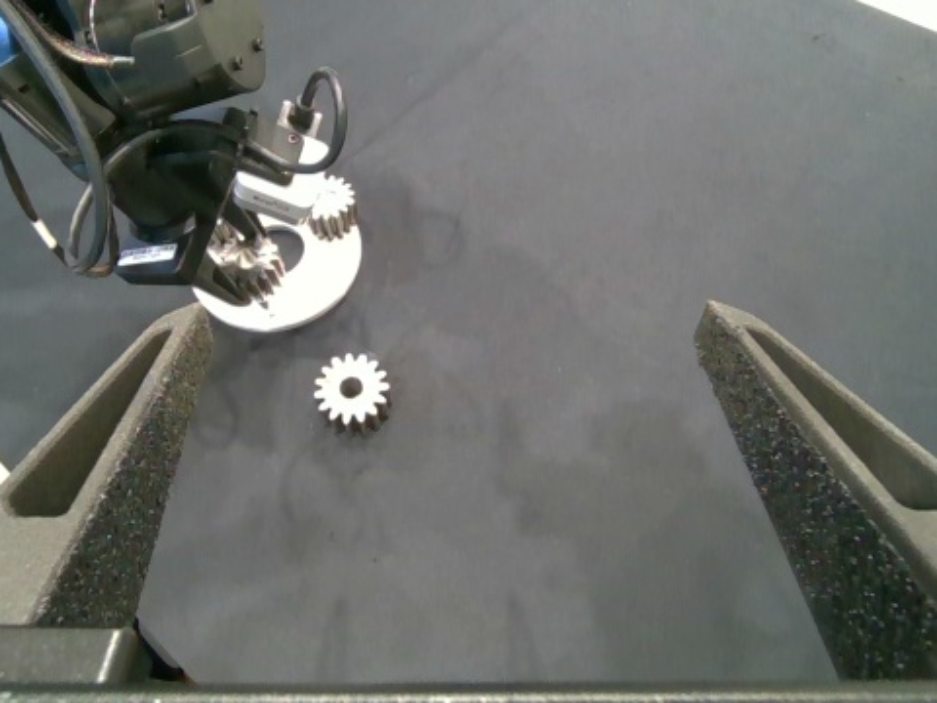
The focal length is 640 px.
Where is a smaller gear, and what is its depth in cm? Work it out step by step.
Location: (354, 389)
Edges: (352, 356), (352, 432)
Span in the image = 432 - 356 = 76 px
Actual span ≈ 5.3 cm
Distance = focal length · actual span / span in the image = 640 · 5.3 / 76 = 44.6 cm
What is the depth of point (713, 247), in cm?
48.4
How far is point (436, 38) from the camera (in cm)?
59.8
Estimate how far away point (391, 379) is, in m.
0.456
